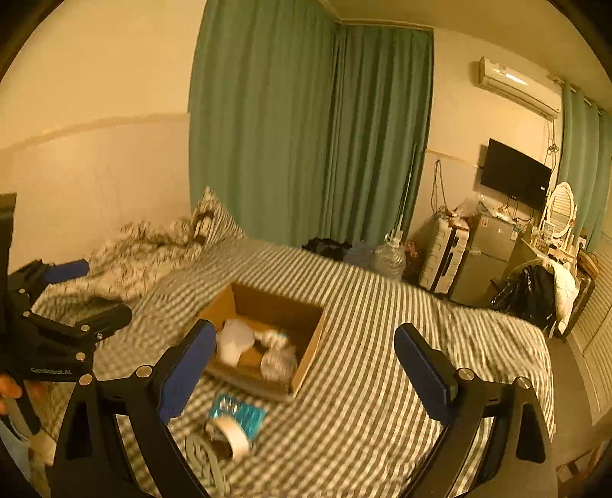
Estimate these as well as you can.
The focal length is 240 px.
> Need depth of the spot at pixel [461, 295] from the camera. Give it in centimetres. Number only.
165.4
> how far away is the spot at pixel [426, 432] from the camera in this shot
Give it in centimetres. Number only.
30.8
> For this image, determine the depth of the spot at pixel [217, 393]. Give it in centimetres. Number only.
38.2
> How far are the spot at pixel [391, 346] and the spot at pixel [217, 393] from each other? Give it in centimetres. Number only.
39.0
